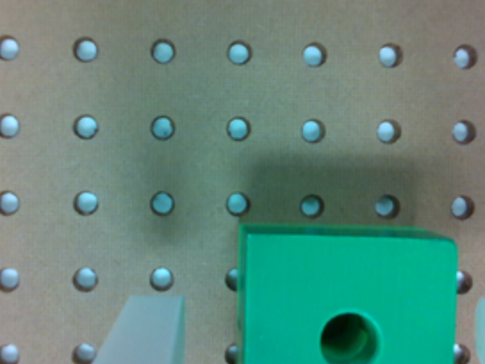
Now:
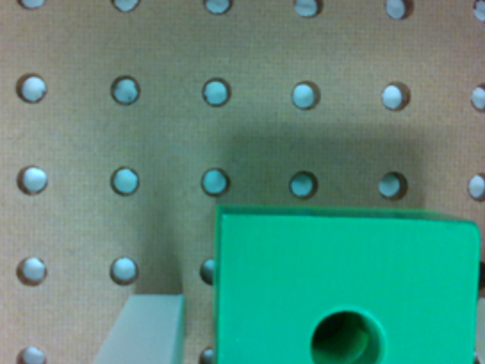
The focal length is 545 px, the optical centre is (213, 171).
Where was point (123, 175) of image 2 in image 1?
[161, 198]
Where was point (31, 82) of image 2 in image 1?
[84, 121]
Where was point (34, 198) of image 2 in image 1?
[87, 218]
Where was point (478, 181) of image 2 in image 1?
[460, 202]
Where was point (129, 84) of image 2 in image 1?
[165, 123]
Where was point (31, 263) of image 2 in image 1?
[84, 272]
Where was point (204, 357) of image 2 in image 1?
[229, 352]
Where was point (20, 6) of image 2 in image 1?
[76, 59]
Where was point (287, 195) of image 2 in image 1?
[298, 214]
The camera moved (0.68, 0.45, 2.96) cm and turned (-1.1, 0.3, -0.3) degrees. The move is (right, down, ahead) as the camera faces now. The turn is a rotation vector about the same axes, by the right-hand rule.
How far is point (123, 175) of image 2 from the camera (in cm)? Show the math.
Match in image 1: (161, 198)
Lens distortion: small
Corrected for the turn = (161, 198) rotated by (1.1, -0.3, 0.3) degrees = (158, 187)
Disparity in x = 158 - 123 = 35 px
Pixels from centre = 158 - 213 = -55 px
Depth = (focal length * move right - pixels from centre * move ahead) / disparity = (545 * 0.68 - (-55) * 2.96) / 35 = (370.6 - (-162.8)) / 35 = 533.4 / 35 = 15.2 cm
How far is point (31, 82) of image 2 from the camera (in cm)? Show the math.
Match in image 1: (84, 121)
Lens distortion: small
Corrected for the turn = (84, 121) rotated by (1.1, -0.3, 0.3) degrees = (81, 110)
Disparity in x = 81 - 31 = 50 px
Pixels from centre = 81 - 213 = -132 px
Depth = (focal length * move right - pixels from centre * move ahead) / disparity = (545 * 0.68 - (-132) * 2.96) / 50 = (370.6 - (-390.72)) / 50 = 761.32 / 50 = 15.2 cm
